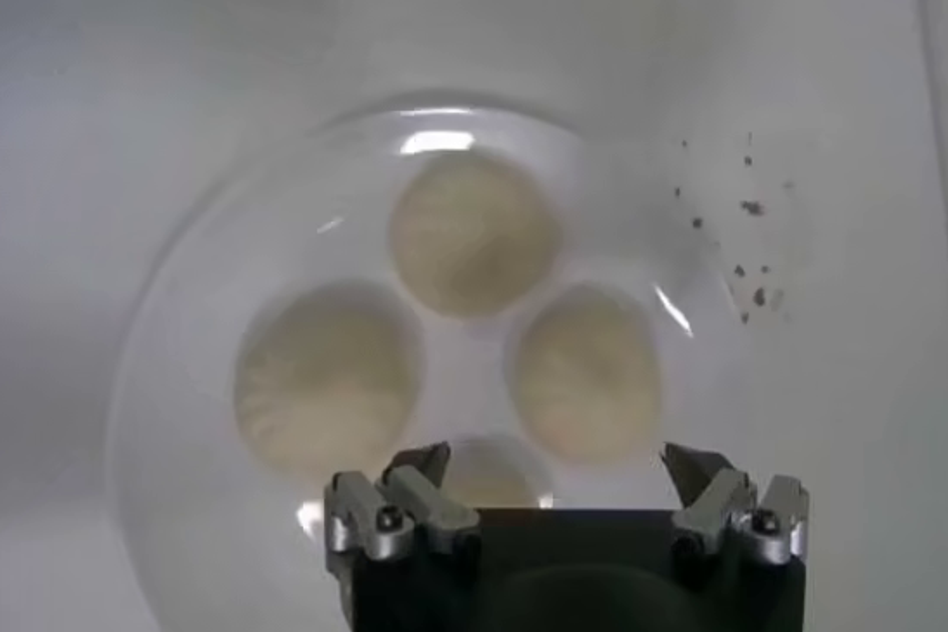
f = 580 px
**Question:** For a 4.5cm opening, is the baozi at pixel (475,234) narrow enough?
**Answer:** No.

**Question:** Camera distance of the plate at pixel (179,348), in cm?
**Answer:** Looks like 26.8cm.

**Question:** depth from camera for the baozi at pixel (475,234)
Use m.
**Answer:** The camera is 0.309m from the baozi at pixel (475,234).

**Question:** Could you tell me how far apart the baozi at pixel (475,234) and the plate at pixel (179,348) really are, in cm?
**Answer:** Somewhere around 15.3cm.

